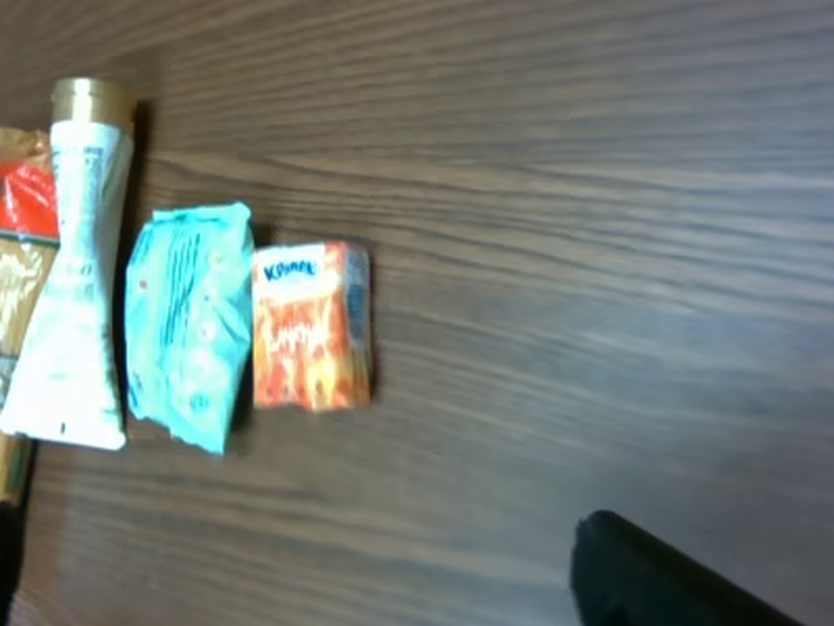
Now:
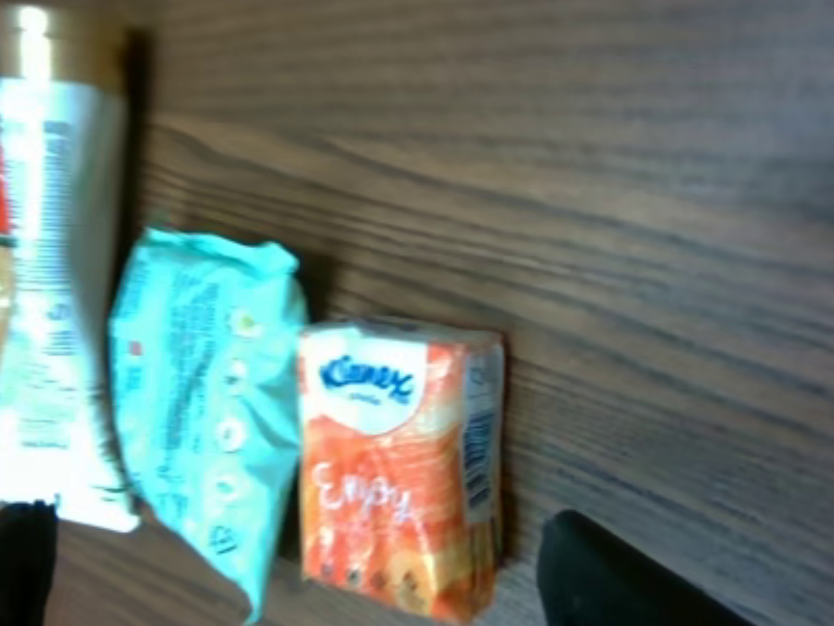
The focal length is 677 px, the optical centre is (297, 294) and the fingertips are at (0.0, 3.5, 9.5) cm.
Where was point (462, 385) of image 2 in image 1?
[345, 264]
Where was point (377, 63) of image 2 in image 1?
[297, 111]
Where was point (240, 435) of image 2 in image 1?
[212, 332]
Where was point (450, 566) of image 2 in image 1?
[341, 370]
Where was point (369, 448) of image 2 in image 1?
[294, 308]
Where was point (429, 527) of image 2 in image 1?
[329, 347]
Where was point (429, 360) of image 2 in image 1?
[326, 251]
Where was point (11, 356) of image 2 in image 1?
[45, 308]
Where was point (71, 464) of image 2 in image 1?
[81, 391]
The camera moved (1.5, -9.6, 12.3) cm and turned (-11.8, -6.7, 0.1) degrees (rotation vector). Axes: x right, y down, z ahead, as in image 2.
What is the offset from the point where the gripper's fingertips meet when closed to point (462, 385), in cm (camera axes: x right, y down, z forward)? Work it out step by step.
In image 1: (345, 264)
Lens distortion: small
With the camera's turn undone = (345, 264) rotated by (11.8, 6.7, -0.1) degrees = (429, 119)
Disparity in y = 119 - 385 = -266 px
Pixels from centre = 119 - 294 = -175 px
Depth = (focal length * move down - pixels from centre * move ahead) / disparity = (677 * (-9.6) - (-175) * 12.3) / (-266) = (-6499.2 - (-2152.5)) / (-266) = -4346.7 / (-266) = 16.3 cm
Right of the camera = (x - centre x) * depth / focal length = (462 - 297) * 16.3 / 677 = 4.0 cm
Down from the camera = (y - centre y) * depth / focal length = (385 - 294) * 16.3 / 677 = 2.2 cm
From the fingertips = (right, down, depth) - fingertips = (4.0, 2.2, 16.3) - (0.0, 3.5, 9.5) = (4.0, -1.3, 6.8) cm
Would closing now pinch that exact spot? no
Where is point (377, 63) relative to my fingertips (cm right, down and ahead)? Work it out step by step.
In image 1: (297, 111)
Lens distortion: small
With the camera's turn undone = (297, 111) rotated by (11.8, 6.7, -0.1) degrees = (380, -52)
Disparity in y = -52 - 63 = -115 px
Pixels from centre = -52 - 294 = -346 px
Depth = (focal length * move down - pixels from centre * move ahead) / disparity = (677 * (-9.6) - (-346) * 12.3) / (-115) = (-6499.2 - (-4255.8)) / (-115) = -2243.4 / (-115) = 19.5 cm
Right of the camera = (x - centre x) * depth / focal length = (377 - 297) * 19.5 / 677 = 2.3 cm
Down from the camera = (y - centre y) * depth / focal length = (63 - 294) * 19.5 / 677 = -6.7 cm
From the fingertips = (right, down, depth) - fingertips = (2.3, -6.7, 19.5) - (0.0, 3.5, 9.5) = (2.3, -10.2, 10.0) cm
Would closing now pinch that exact spot? no
